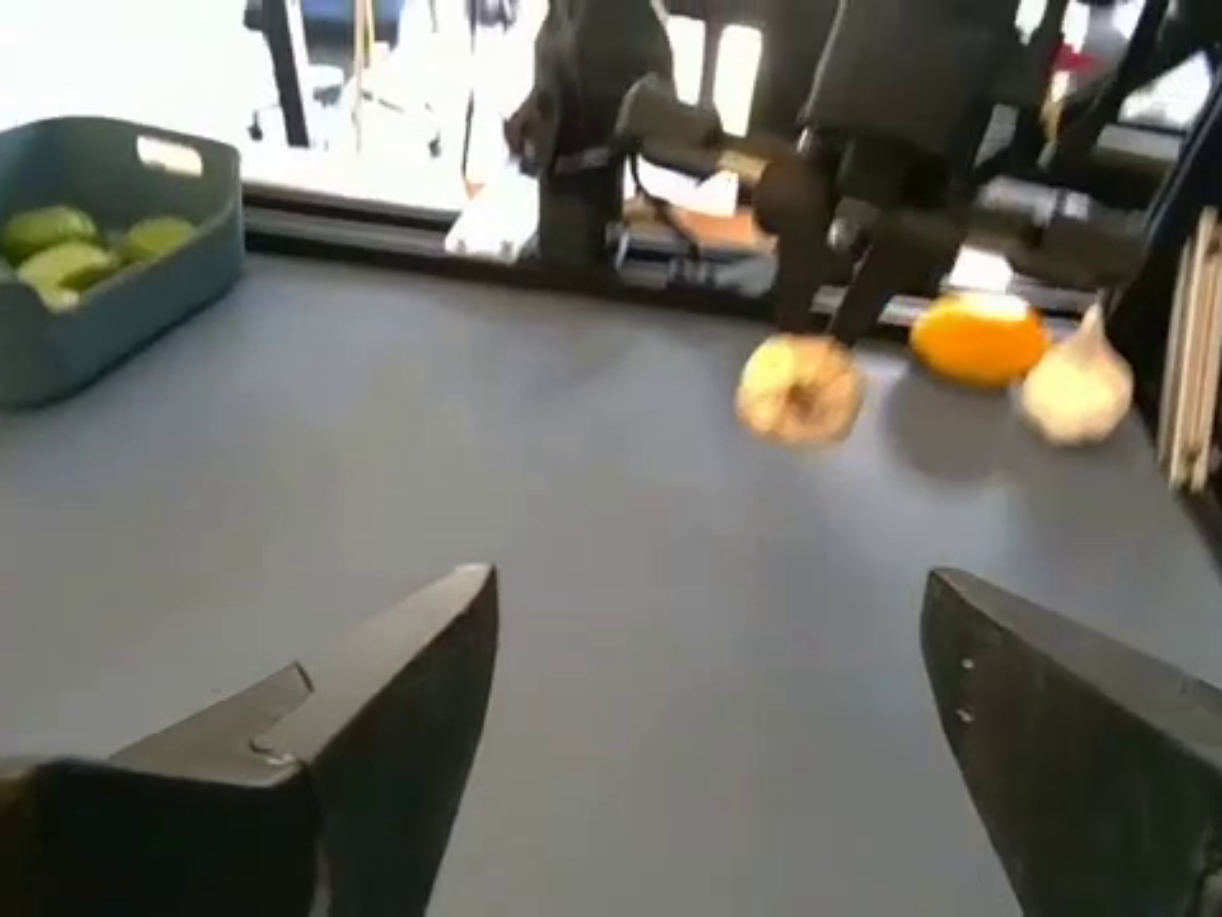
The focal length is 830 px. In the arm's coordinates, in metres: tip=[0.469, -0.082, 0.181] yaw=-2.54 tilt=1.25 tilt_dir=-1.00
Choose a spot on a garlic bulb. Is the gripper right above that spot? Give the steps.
Garlic bulb: pixel (1078, 383)
Where the gripper would land: below the picture
Gap right in the picture ≈ 0.243 m
Gap up in the picture ≈ 0.303 m
Picture right, in the arm's axes = (cos(yaw), sin(yaw)) = (cos(-2.54), sin(-2.54)) = (-0.824, -0.566)
Picture up, in the arm's axes = (-sin(yaw), cos(yaw)) = (0.566, -0.824)
Move = gap right * picture right + gap up * picture up = 0.243 * (-0.824, -0.566) + 0.303 * (0.566, -0.824) = (-0.029, -0.387) m
New position = tip + move = (0.469, -0.082) + (-0.029, -0.387) = (0.440, -0.469) m
Distance to move = sqrt((-0.029)^2 + (-0.387)^2) = 0.388 m
Lined up (within 0.02 m)? 0.388 >= 0.02, so no
